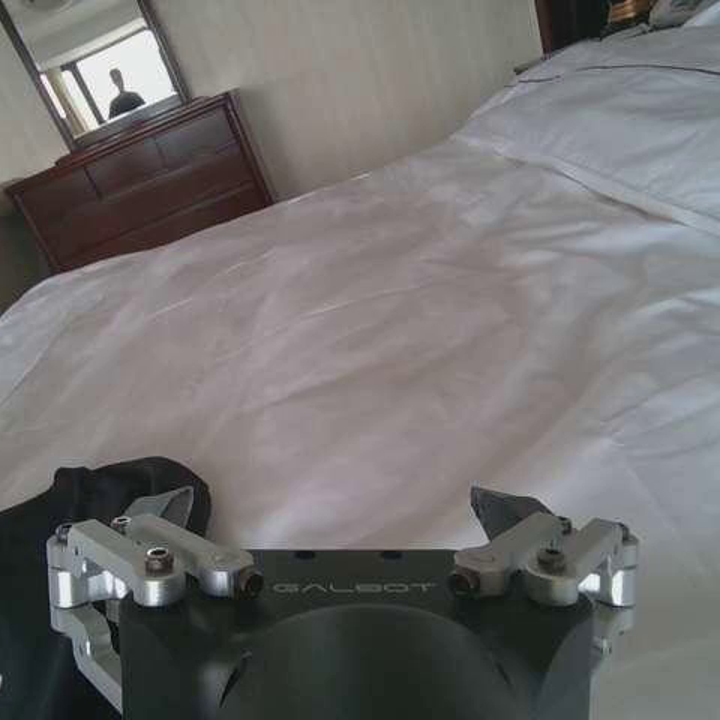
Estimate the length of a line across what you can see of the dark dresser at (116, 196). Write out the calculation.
True size ≈ 114.0 cm
Edges: (32, 229), (249, 146)
Size in the image = √((249 − 32)² + (229 − 146)²) = 232 px
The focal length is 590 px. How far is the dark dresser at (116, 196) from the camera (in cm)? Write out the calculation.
Depth = focal length × true size / size in the image = 590 × 114.0 / 232 = 289.9 cm
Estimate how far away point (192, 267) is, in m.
1.082
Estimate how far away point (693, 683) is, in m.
0.238
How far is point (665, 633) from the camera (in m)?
0.262
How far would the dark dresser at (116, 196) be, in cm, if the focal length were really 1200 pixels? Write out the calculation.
Depth = focal length × true size / size in the image = 1200 × 114.0 / 232 = 589.7 cm
